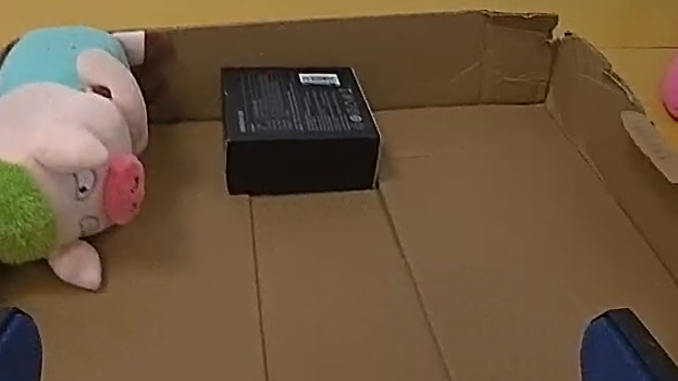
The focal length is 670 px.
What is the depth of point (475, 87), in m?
0.54
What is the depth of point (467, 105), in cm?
54.9
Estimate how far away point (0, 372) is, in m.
0.09
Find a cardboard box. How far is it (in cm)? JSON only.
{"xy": [318, 363], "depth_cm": 32.5}
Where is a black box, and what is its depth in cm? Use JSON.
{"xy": [299, 131], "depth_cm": 42.7}
